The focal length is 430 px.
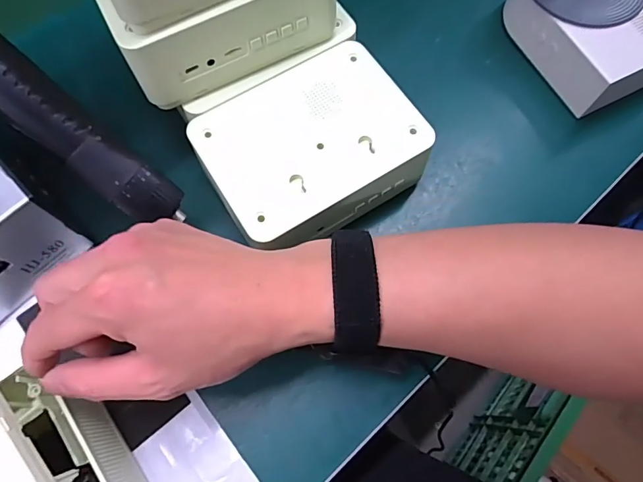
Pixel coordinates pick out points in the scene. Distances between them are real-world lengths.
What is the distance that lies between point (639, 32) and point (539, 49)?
0.067 m

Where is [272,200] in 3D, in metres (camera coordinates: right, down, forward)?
(-0.031, -0.025, 0.270)

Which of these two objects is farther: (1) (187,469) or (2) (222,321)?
(1) (187,469)

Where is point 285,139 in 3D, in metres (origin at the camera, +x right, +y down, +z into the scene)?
(-0.024, -0.066, 0.286)

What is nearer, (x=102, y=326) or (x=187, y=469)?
(x=102, y=326)

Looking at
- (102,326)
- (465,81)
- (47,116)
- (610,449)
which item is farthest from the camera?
(610,449)

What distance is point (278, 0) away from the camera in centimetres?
26.4

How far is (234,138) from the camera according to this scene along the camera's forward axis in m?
0.286

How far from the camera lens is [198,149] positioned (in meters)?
0.282

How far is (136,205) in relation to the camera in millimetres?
265

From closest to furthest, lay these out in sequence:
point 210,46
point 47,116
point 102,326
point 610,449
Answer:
point 102,326 < point 47,116 < point 210,46 < point 610,449

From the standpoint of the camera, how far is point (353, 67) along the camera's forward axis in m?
0.303

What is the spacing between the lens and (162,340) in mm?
189

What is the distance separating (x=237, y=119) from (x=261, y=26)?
0.059 m

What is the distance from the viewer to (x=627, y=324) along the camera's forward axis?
0.604 ft

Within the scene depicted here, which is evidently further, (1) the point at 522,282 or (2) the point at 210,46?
(2) the point at 210,46

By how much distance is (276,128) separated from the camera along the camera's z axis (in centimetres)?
28.9

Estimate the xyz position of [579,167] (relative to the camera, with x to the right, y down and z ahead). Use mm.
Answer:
(204, -58, 344)

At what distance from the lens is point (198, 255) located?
207 mm

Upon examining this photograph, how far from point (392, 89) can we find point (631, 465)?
943 mm

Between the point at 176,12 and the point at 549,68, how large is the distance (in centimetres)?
29.2

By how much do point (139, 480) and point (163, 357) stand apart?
0.112m

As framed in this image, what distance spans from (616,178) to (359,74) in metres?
0.214
